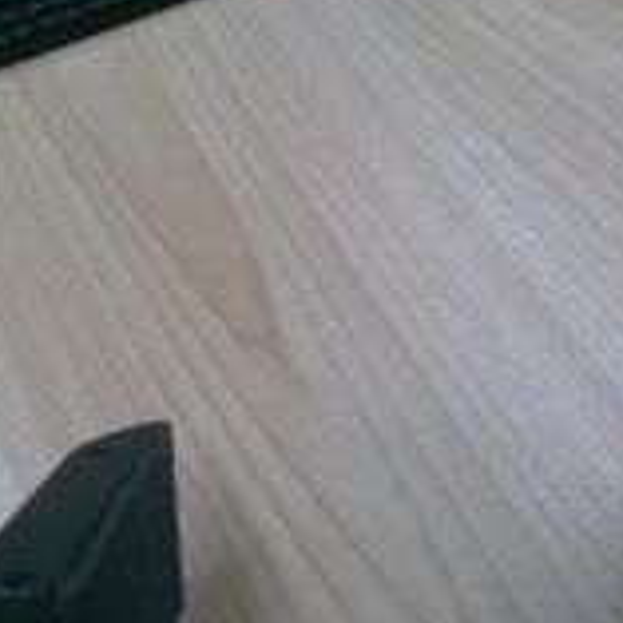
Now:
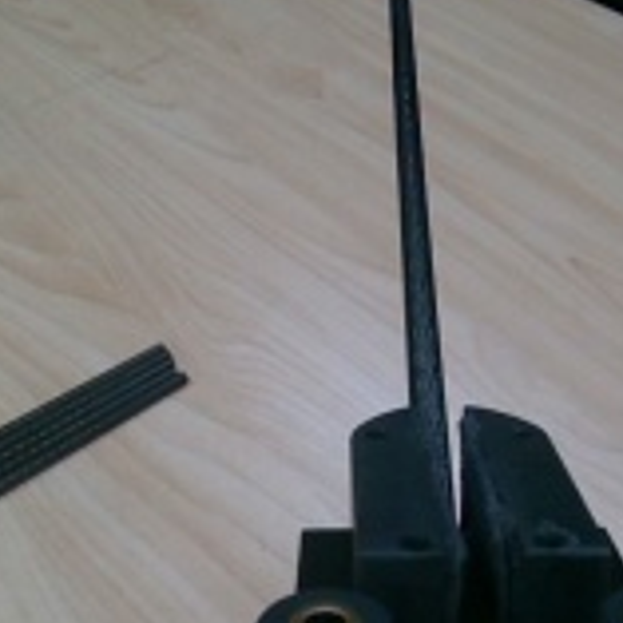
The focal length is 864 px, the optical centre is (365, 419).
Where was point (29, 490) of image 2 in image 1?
out of view
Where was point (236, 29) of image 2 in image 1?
out of view
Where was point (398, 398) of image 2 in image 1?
out of view
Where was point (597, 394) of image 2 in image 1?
out of view
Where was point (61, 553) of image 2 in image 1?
[423, 22]
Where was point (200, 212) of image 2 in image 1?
out of view
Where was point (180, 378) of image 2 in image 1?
out of view
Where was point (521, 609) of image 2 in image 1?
on the gripper
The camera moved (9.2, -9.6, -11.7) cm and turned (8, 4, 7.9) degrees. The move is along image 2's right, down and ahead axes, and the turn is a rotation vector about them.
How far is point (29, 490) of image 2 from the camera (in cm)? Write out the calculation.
Same point in image 1: out of view, so can't triangulate
Depth ≈ 30.3 cm
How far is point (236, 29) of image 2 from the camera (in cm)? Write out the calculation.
Same point in image 1: out of view, so can't triangulate
Depth ≈ 50.0 cm
